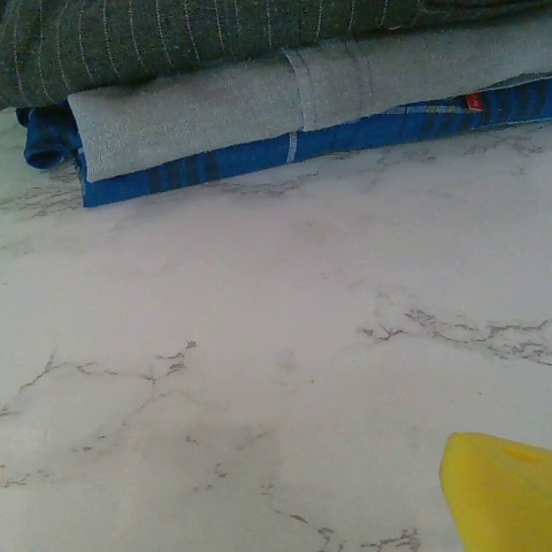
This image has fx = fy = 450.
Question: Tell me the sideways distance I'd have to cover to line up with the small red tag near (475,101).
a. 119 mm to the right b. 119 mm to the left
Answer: a.

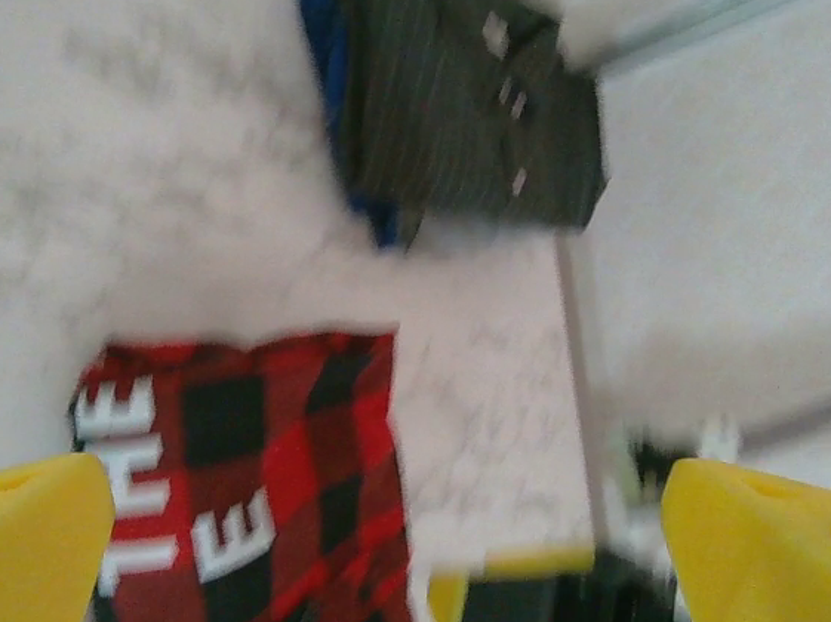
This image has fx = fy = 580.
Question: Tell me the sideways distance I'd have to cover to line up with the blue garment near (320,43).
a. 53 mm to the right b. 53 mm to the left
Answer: b.

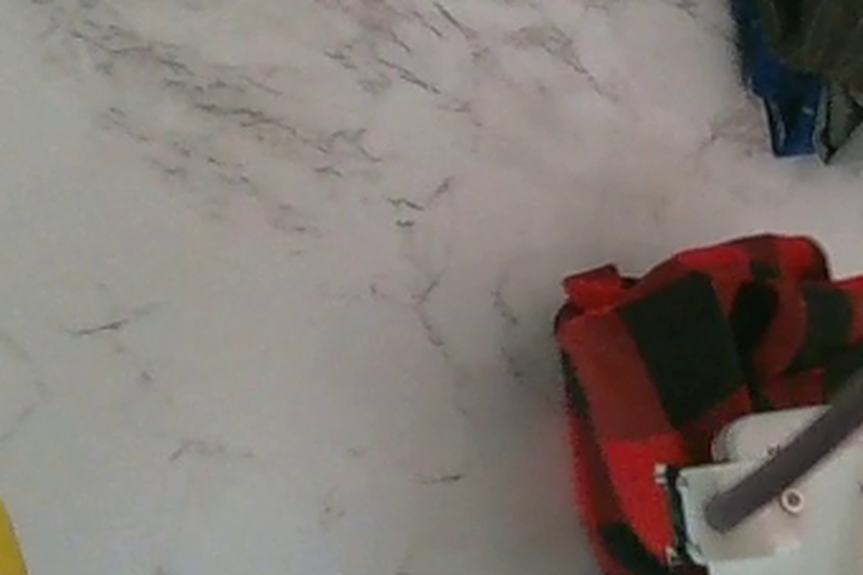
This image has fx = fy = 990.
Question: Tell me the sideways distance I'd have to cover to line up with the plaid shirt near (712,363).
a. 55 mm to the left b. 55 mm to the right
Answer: b.

